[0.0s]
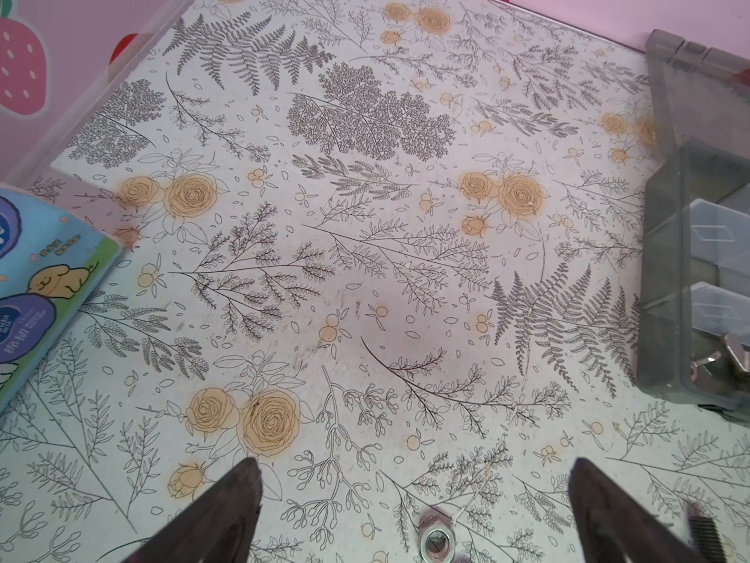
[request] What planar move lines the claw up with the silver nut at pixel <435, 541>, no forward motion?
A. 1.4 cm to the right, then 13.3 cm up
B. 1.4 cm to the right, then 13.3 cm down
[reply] B
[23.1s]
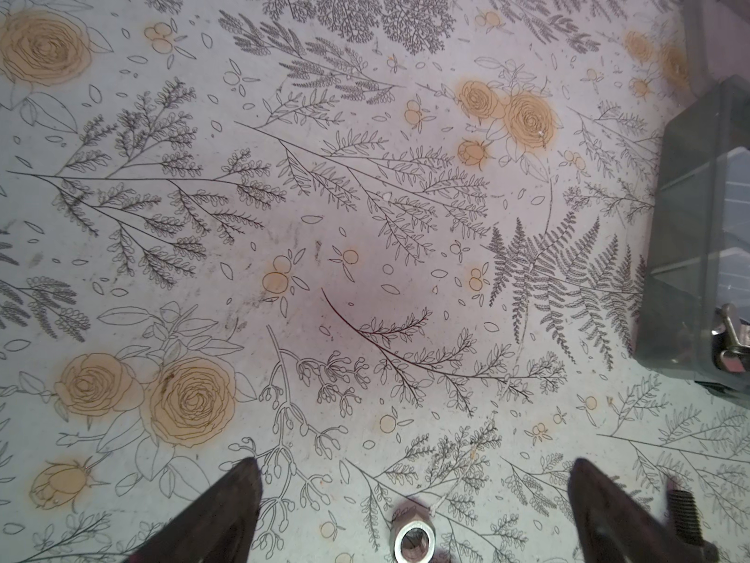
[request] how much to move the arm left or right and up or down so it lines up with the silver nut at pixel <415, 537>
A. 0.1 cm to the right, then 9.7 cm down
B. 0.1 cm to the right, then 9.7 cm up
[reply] A
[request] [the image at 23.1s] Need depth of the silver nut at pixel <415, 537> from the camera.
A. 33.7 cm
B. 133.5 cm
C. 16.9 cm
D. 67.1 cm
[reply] C
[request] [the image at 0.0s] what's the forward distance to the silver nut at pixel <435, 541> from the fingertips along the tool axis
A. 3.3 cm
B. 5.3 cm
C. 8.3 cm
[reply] B
